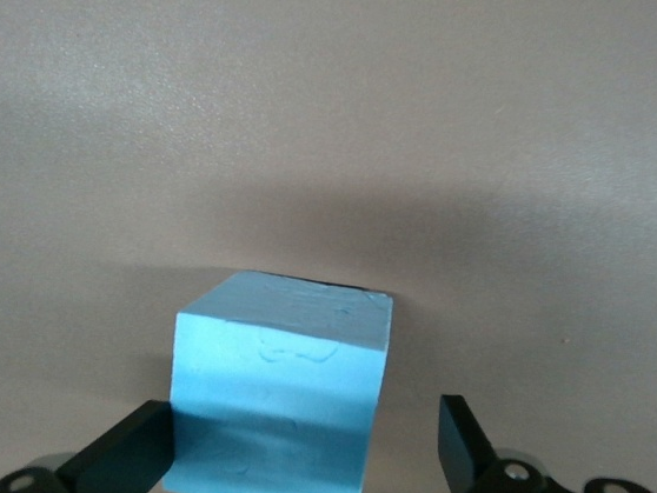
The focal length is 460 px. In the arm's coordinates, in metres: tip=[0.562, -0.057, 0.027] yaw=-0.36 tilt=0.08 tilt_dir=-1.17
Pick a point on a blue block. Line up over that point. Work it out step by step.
Blue block: at (278, 399)
Spot straight below the gripper: (305, 422)
Error right in the picture ≈ -0.008 m
Error up in the picture ≈ 0.023 m
Picture right, in the arm's axes = (cos(yaw), sin(yaw)) = (cos(-0.36), sin(-0.36)) = (0.936, -0.352)
Picture up, in the arm's axes = (-sin(yaw), cos(yaw)) = (0.352, 0.936)
Move = error right × picture right + error up × picture up = -0.008 × (0.936, -0.352) + 0.023 × (0.352, 0.936) = (0.001, 0.024) m
New position = tip + move = (0.562, -0.057) + (0.001, 0.024) = (0.563, -0.033) m
Length of the move = √(0.001² + 0.024²) = 0.024 m
Lined up already (within 0.02 m)? 0.024 ≥ 0.02, so no
